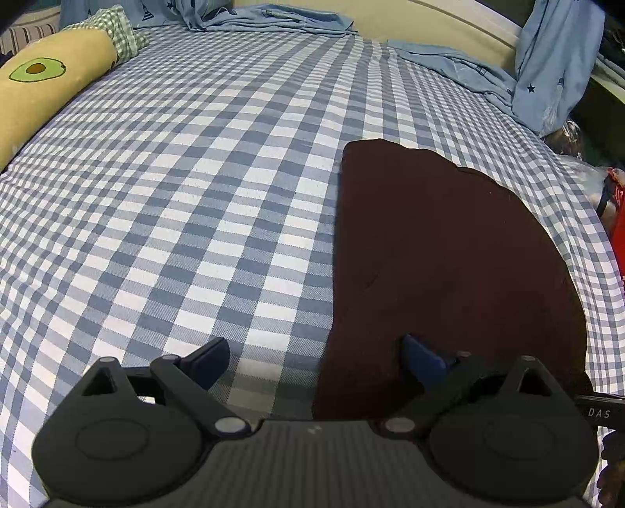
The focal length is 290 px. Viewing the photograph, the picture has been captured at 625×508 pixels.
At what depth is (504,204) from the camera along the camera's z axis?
29.1cm

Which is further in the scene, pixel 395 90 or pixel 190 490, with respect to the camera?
pixel 395 90

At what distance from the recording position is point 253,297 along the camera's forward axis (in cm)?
22.7

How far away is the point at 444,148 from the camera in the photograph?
1.148 feet

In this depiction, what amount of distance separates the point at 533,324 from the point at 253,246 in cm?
25.6

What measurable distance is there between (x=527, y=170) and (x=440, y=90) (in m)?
0.316

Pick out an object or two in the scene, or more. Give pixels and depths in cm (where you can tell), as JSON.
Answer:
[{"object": "blue-and-white checked bedsheet", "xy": [195, 203]}, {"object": "yellow avocado-print bolster", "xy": [43, 86]}, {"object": "dark maroon garment", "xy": [441, 250], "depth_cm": 22.3}]

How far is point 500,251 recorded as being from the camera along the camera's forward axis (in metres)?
0.239

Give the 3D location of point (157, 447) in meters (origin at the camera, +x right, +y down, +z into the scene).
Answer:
(-0.034, 0.038, 0.047)

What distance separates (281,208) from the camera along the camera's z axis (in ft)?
0.911

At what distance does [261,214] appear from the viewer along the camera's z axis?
0.271 metres

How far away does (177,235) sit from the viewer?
246 millimetres

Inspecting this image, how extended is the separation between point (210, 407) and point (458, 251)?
225 mm

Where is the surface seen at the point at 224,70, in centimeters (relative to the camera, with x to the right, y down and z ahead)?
(-16.4, -36.0, 40.6)

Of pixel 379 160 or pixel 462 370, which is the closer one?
pixel 462 370

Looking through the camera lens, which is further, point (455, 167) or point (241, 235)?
point (455, 167)

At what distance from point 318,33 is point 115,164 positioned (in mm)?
839

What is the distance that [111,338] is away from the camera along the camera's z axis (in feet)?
0.597
